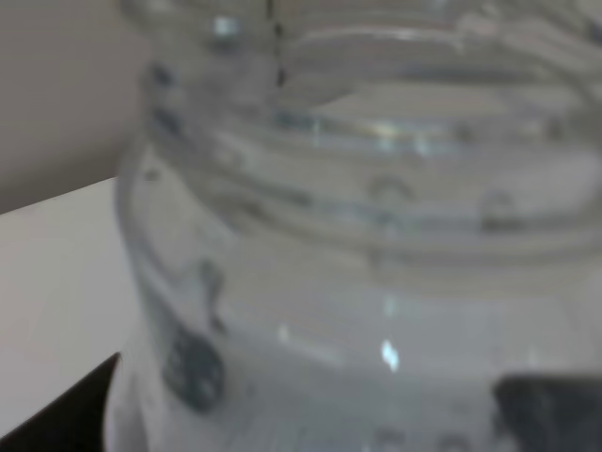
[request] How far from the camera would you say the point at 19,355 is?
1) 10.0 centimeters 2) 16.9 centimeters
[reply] 2)
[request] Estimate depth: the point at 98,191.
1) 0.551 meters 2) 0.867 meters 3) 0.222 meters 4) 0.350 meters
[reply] 3)
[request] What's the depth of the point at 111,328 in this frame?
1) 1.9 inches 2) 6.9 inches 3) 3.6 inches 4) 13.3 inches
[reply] 2)
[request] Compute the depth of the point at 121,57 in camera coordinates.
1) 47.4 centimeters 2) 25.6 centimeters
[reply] 2)
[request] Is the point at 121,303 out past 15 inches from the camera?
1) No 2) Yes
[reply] 1)
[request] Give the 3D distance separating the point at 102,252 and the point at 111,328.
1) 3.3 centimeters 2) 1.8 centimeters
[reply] 1)
